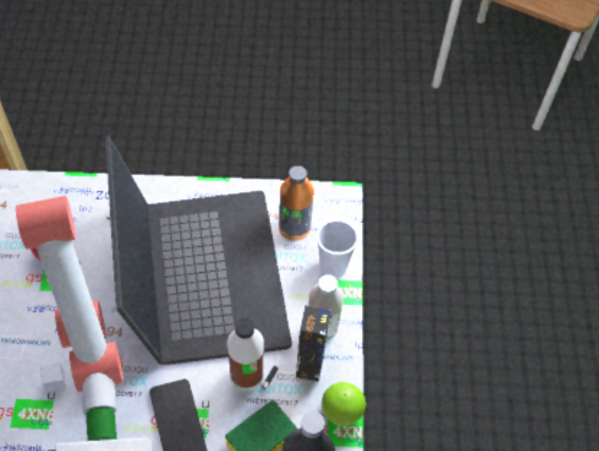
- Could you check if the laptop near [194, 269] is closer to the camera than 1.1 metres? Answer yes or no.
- no
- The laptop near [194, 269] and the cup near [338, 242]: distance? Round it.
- approximately 0.3 metres
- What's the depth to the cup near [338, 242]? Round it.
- approximately 1.5 metres
